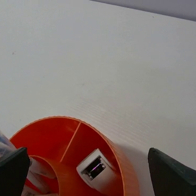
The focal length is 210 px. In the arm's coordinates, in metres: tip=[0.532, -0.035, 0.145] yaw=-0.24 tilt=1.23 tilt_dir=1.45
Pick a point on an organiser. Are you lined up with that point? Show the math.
Organiser: pixel (127, 178)
Spot straight below the gripper: (103, 160)
Gap right in the picture ≈ 0.018 m
Gap up in the picture ≈ -0.014 m
Picture right, in the arm's axes = (cos(yaw), sin(yaw)) = (cos(-0.24), sin(-0.24)) = (0.971, -0.238)
Picture up, in the arm's axes = (-sin(yaw), cos(yaw)) = (0.238, 0.971)
Move = gap right × picture right + gap up × picture up = 0.018 × (0.971, -0.238) + (-0.014) × (0.238, 0.971) = (0.014, -0.018) m
Goal = tip + move = (0.532, -0.035) + (0.014, -0.018) = (0.546, -0.053) m
Length of the move = √(0.014² + (-0.018)²) = 0.023 m
Lined up (within 0.02 m)? 0.023 ≥ 0.02, so no
